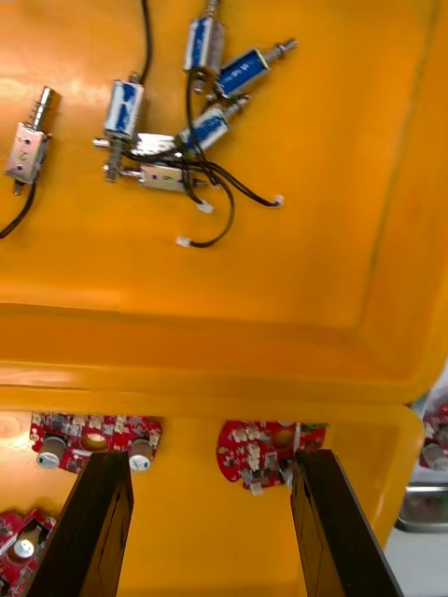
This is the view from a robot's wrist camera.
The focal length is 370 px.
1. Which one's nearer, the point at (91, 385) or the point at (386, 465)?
The point at (91, 385) is nearer.
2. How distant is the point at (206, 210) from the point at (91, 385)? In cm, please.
I get 11.6 cm.
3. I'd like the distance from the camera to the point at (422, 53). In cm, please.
It's roughly 22.0 cm from the lens.
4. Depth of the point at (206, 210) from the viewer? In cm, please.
Its depth is about 21.5 cm.
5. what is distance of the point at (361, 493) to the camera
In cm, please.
About 25.6 cm from the camera.
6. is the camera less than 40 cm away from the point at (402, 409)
Yes
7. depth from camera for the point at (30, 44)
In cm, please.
Approximately 19.8 cm.
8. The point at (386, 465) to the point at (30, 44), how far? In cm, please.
Estimated: 32.8 cm.
